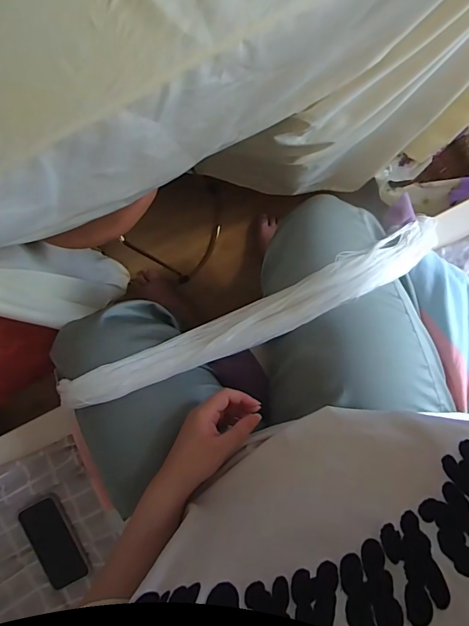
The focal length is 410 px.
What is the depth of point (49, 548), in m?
0.673
